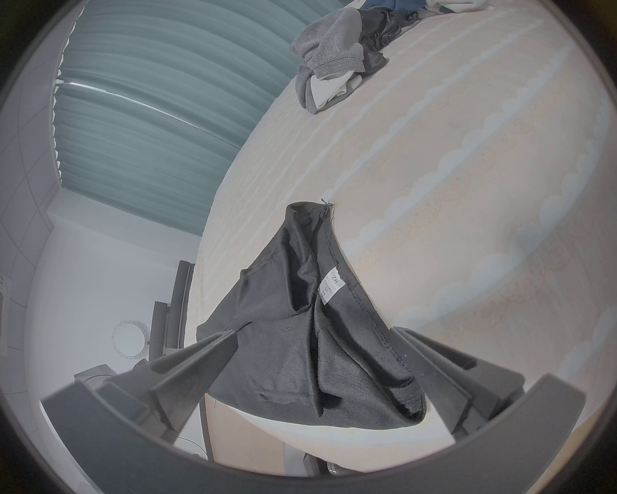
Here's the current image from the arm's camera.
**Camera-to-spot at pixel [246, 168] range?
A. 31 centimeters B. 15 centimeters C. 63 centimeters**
C

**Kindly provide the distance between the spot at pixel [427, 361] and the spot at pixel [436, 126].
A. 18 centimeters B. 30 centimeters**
A

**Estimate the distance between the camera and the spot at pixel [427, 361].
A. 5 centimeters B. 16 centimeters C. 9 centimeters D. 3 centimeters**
A

